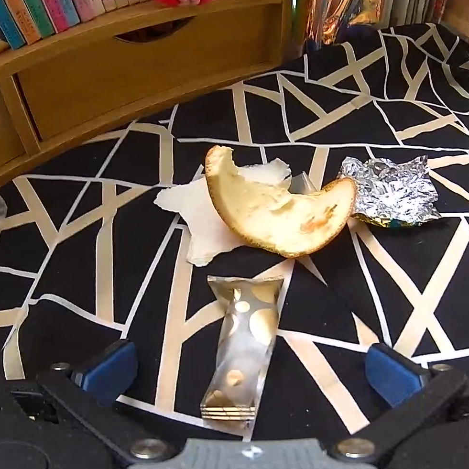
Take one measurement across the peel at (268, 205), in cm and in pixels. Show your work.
Real size ≈ 6.5 cm
Opposite edges: (208, 190), (345, 224)
Size in the image = √((345 - 208)² + (224 - 190)²) = 141 px
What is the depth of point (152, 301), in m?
0.164
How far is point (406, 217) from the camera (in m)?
0.187
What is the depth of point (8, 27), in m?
0.165
